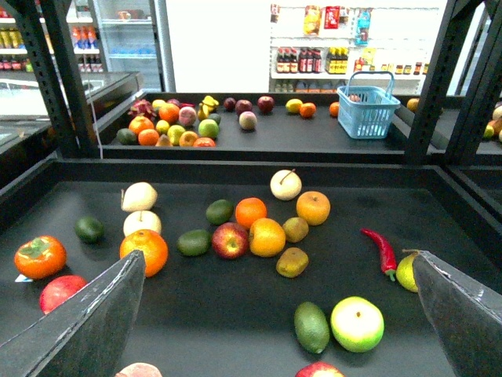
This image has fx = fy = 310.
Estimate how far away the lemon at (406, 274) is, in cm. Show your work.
True size ~ 6.5 cm
Edge pixels: (406, 256), (406, 289)
Apparent size = 289 - 256 = 33 px
Depth = focal length * true size / apparent size = 310 * 6.5 / 33 = 61.1 cm
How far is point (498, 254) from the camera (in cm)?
67.9
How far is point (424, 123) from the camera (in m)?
0.92
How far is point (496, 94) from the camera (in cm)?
88.7
